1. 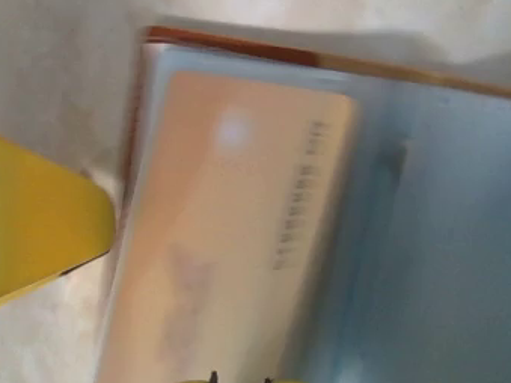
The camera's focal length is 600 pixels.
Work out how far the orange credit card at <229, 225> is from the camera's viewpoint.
About 114 mm.
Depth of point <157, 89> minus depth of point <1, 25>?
About -79 mm.
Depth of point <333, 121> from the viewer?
About 101 mm.
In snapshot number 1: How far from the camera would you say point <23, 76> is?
About 209 mm.
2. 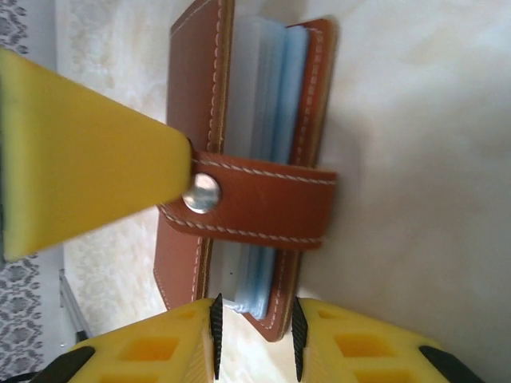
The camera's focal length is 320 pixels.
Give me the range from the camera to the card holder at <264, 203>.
About 79 mm.
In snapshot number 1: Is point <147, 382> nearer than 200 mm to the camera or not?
Yep.
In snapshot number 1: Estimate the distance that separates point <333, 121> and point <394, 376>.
About 47 mm.
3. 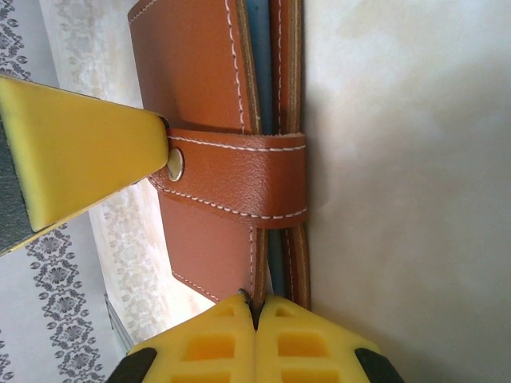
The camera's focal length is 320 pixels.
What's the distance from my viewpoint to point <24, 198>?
About 71 mm.
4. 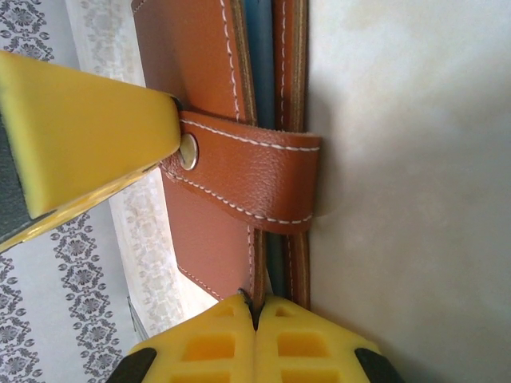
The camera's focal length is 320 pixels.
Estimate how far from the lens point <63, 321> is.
About 580 mm.
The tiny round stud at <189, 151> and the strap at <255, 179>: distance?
About 26 mm.
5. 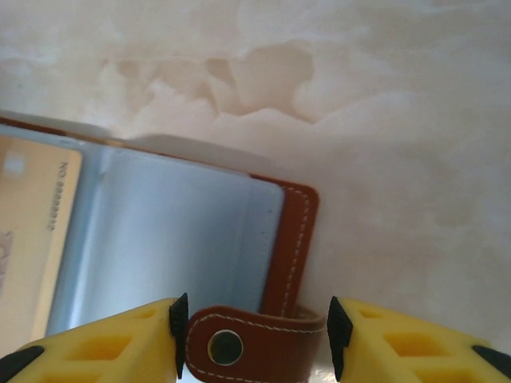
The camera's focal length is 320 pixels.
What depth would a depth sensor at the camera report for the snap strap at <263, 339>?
About 87 mm.
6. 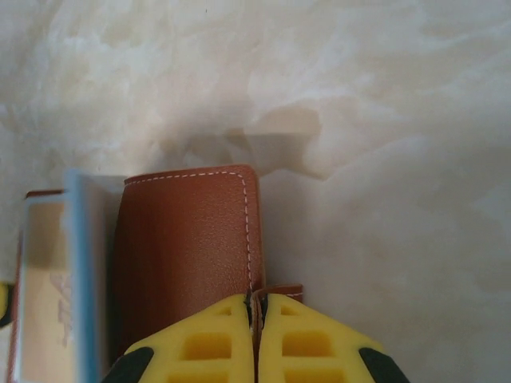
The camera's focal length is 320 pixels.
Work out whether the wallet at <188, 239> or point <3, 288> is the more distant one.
Point <3, 288>.
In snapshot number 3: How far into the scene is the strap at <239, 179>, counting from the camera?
About 75 mm.
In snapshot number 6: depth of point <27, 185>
About 202 mm.
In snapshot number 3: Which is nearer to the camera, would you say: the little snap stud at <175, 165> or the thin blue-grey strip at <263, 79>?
The thin blue-grey strip.
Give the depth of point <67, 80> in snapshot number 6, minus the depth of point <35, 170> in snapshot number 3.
117 mm.
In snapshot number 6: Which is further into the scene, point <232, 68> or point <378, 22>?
Point <232, 68>.
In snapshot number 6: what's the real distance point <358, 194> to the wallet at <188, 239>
About 61 mm.
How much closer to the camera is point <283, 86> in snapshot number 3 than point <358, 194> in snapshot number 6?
30 mm.
